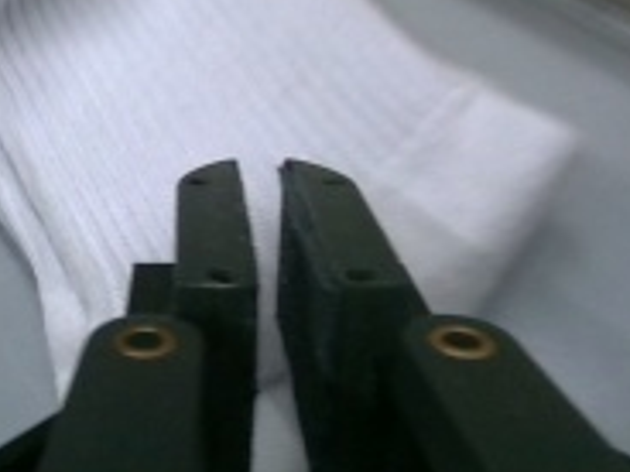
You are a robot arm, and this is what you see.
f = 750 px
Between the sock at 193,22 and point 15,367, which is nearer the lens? Point 15,367
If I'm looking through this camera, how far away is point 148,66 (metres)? Approx. 0.15 metres
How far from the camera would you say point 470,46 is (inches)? Approx. 6 inches
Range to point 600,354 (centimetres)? Approx. 13 centimetres
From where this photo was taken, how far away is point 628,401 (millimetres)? Approx. 120 millimetres
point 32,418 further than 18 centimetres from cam No
